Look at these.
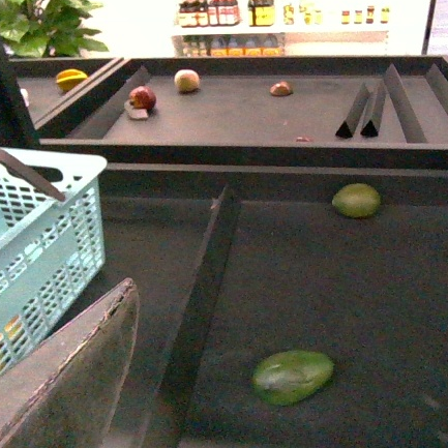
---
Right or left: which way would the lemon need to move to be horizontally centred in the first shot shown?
left
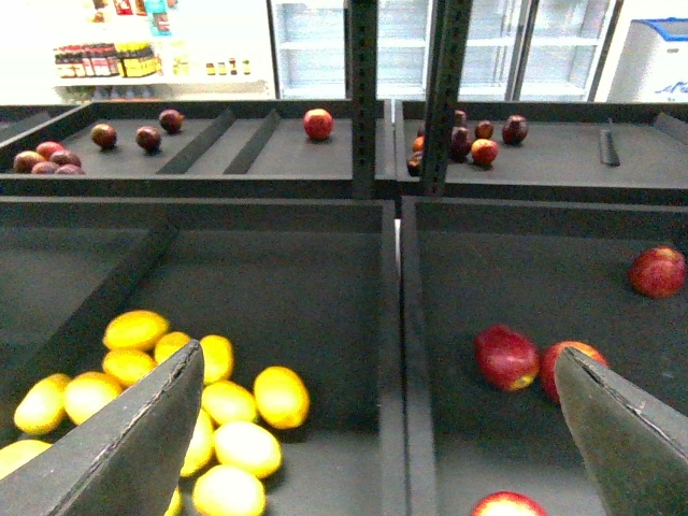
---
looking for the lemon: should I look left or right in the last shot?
left
